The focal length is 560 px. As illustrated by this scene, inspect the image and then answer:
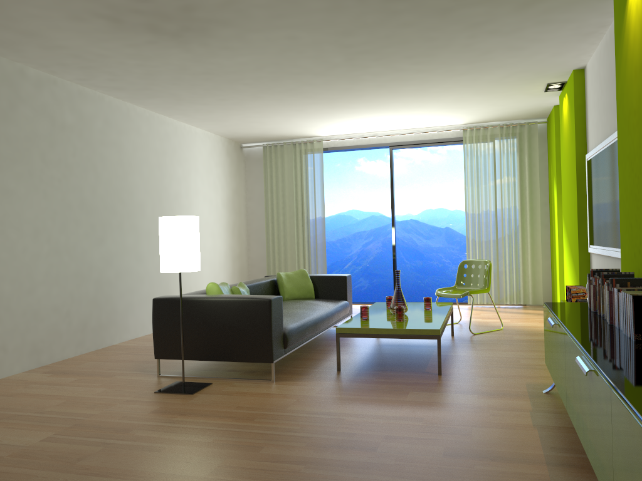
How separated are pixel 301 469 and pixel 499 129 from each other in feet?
21.3

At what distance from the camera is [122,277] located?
603cm

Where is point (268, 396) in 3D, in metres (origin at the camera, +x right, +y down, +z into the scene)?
(-0.36, 1.05, 3.74)

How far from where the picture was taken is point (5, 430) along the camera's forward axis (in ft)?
10.6

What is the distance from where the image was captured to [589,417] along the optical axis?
2.08 meters

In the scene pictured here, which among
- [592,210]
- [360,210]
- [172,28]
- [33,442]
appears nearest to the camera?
[33,442]

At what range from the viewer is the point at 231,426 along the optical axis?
3.17m

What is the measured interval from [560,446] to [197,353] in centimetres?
264

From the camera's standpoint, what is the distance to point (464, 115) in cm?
743

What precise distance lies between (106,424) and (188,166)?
185 inches

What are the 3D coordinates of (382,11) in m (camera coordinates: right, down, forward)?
(0.43, -1.61, 3.90)

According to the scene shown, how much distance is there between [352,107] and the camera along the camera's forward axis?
6763 millimetres

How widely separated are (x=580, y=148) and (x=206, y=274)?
4.98 metres

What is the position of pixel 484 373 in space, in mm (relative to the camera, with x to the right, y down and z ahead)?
(1228, 1001, 4179)

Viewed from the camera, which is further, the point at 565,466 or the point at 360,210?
the point at 360,210

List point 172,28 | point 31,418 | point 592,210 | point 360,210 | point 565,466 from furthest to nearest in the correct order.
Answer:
point 360,210 → point 592,210 → point 172,28 → point 31,418 → point 565,466

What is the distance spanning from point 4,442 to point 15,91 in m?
3.04

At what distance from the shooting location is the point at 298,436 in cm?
298

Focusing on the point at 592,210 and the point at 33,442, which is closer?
the point at 33,442

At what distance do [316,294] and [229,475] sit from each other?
13.0 ft

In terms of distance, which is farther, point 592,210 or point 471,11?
point 592,210

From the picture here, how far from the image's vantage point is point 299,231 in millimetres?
8773

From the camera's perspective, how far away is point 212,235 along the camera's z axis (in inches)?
316
